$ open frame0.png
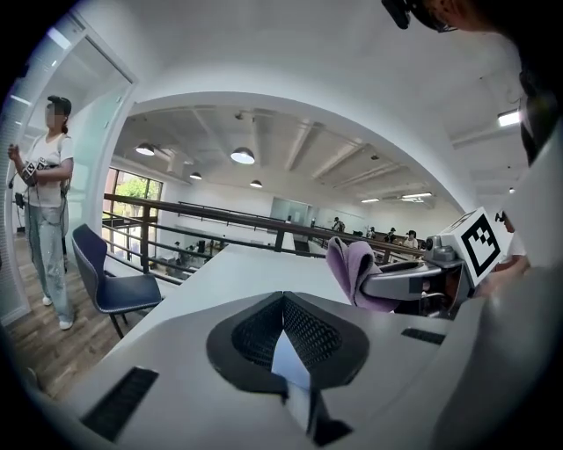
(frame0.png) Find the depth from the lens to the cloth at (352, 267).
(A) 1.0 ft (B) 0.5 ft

B

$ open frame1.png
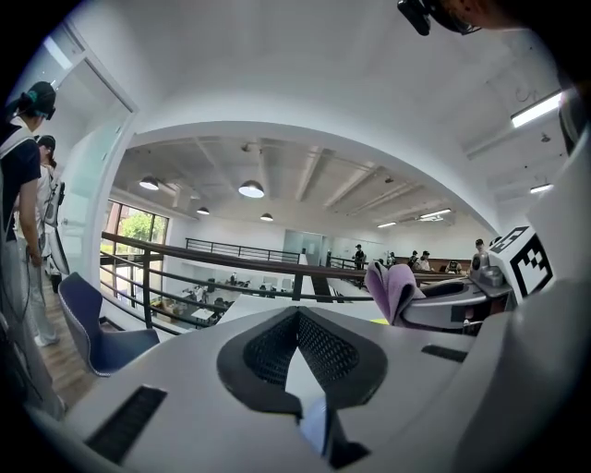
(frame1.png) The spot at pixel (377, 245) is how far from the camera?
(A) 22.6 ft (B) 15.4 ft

A

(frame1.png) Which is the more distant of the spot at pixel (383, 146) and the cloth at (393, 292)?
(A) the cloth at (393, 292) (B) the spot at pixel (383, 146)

B

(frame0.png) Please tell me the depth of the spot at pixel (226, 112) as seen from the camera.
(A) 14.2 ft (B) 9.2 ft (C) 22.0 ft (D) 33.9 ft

B

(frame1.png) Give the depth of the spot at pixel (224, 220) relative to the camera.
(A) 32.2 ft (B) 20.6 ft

B

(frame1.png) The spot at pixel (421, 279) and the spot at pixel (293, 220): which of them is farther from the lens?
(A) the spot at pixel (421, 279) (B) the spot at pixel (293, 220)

B

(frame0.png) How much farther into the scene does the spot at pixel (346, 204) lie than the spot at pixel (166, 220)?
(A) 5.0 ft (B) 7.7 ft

A

